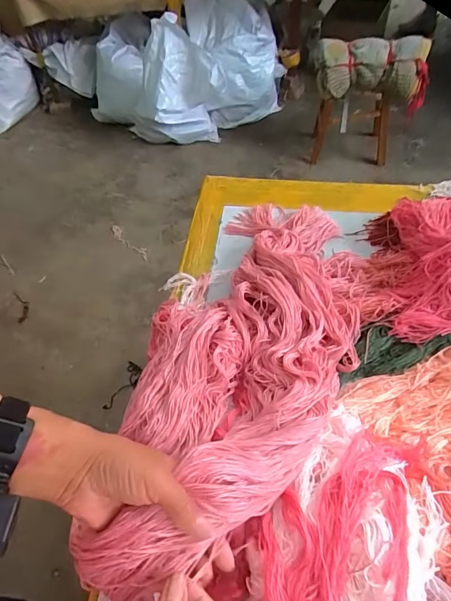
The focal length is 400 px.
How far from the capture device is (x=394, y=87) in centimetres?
152.1

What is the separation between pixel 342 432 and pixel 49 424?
279mm

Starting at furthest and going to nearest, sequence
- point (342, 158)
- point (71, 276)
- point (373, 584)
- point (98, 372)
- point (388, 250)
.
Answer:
point (342, 158)
point (71, 276)
point (98, 372)
point (388, 250)
point (373, 584)

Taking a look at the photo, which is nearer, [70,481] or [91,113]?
[70,481]

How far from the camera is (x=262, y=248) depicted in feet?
1.909

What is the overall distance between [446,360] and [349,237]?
24.9 cm

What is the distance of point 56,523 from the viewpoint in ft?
3.284

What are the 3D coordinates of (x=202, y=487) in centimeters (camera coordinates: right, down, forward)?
(-1.9, 14.9, 32.1)

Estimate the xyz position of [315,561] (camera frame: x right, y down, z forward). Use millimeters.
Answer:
(70, 204, 315)

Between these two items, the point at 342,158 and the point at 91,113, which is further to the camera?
the point at 91,113

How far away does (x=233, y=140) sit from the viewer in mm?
1955

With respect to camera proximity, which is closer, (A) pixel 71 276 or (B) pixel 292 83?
(A) pixel 71 276

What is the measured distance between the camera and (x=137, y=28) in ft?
6.416

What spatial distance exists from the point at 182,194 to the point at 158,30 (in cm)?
60.8

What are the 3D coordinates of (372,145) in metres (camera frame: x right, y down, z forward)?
(0.636, -0.668, 1.739)

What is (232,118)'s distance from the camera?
204.2 cm

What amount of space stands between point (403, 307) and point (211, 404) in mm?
273

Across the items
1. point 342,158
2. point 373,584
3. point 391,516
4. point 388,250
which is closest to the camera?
point 373,584

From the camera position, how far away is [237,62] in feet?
6.308

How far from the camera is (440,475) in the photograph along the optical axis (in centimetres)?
39.7

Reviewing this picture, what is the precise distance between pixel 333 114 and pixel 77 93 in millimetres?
1344

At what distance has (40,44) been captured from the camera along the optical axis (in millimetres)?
2018

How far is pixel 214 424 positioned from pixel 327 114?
63.77 inches
